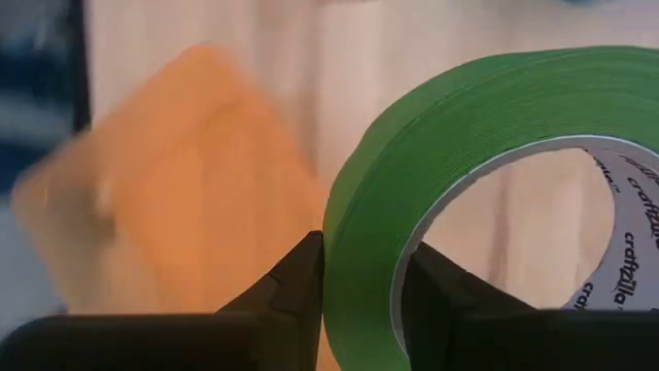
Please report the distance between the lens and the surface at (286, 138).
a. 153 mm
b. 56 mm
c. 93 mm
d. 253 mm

d

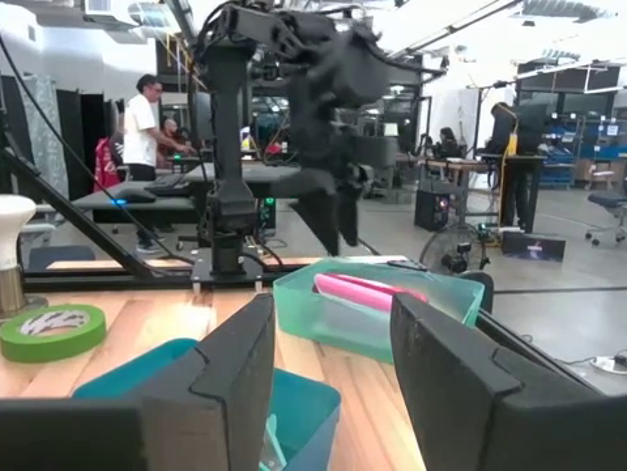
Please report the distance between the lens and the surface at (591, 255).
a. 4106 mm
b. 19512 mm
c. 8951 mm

a

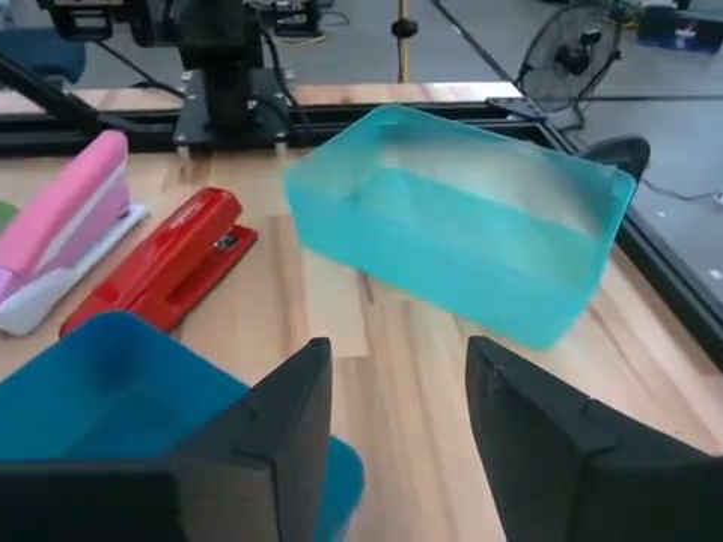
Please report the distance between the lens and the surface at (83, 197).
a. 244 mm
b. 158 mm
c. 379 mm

c

